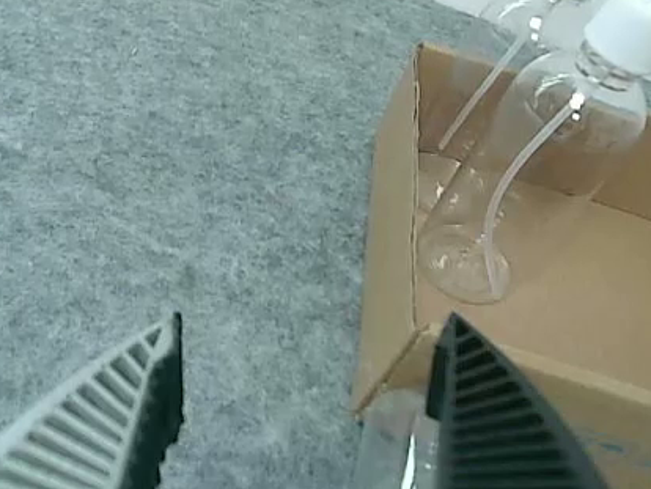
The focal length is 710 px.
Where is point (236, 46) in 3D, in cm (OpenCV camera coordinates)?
(-4.6, -10.4, 36.7)

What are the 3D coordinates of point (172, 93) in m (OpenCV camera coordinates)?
(-0.071, -0.070, 0.324)

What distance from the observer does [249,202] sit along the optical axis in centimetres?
28.9

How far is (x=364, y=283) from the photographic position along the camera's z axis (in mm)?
277

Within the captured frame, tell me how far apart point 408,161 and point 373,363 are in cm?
8.3

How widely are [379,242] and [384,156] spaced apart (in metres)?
0.06

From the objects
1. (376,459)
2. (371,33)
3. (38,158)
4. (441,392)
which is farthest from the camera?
(371,33)

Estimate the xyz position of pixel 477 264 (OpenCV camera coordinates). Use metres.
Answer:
(0.060, 0.008, 0.290)

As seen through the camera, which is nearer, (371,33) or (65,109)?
(65,109)

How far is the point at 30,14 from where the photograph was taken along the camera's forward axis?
33.4 cm

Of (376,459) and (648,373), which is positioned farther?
(648,373)

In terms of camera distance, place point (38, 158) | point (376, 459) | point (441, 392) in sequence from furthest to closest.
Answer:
point (38, 158)
point (376, 459)
point (441, 392)

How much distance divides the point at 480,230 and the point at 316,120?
0.10m

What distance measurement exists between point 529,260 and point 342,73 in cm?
15.0

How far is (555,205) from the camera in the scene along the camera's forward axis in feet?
0.85

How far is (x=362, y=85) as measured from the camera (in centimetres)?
37.6

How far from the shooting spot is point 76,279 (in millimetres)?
237

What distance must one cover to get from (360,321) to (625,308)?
0.12 m

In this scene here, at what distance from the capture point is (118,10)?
1.177ft

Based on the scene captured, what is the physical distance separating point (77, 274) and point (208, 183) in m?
0.07

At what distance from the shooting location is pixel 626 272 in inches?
12.91

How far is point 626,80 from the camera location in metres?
0.22

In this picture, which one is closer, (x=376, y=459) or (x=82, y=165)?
(x=376, y=459)
